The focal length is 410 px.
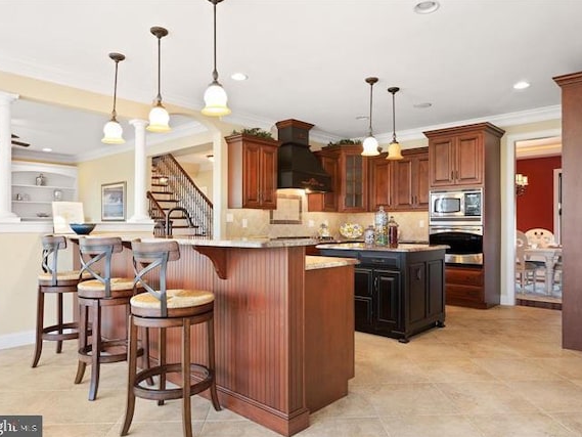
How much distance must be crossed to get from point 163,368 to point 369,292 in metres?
2.32

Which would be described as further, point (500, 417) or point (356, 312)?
point (356, 312)

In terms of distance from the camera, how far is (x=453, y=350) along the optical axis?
372cm

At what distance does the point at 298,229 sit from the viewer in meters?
7.25

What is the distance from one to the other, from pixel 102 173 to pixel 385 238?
720cm

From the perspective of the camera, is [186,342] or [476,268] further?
[476,268]

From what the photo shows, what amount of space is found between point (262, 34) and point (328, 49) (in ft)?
2.17

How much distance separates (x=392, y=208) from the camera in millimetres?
6976

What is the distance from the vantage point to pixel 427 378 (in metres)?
3.05

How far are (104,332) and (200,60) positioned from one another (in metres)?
2.77

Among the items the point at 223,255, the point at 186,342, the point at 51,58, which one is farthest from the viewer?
the point at 51,58

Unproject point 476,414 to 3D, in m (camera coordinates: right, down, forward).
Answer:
(1.12, 1.19, 2.45)

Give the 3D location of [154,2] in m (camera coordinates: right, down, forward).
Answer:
(-0.98, -1.55, 2.94)

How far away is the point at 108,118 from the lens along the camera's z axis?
19.6 ft

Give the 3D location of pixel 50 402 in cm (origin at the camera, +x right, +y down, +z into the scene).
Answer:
(-156, 119, 266)

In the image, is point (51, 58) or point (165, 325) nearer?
point (165, 325)

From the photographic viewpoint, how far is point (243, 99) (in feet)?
17.3

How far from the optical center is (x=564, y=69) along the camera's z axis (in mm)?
4145

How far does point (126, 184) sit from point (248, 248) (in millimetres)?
6905

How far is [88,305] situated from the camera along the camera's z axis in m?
2.89

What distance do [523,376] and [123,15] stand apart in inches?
162

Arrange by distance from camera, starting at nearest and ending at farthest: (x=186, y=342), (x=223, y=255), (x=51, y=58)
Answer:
(x=186, y=342) < (x=223, y=255) < (x=51, y=58)

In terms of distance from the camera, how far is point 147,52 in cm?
379
